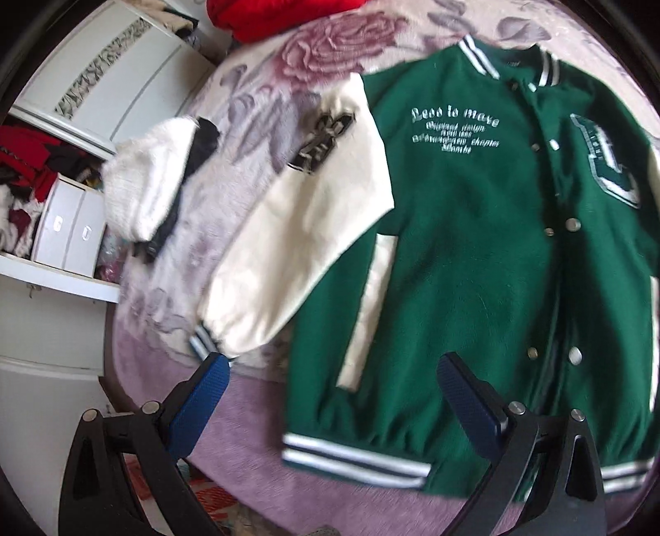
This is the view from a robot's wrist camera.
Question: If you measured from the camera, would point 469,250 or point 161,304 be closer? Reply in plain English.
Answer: That's point 469,250.

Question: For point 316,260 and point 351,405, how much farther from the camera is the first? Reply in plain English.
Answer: Estimated 3.6cm.

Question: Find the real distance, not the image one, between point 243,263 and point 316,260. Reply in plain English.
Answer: Just about 12.0cm.

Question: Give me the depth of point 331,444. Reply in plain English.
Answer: About 20.9cm.

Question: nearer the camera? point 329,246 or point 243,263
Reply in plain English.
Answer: The nearer one is point 329,246.

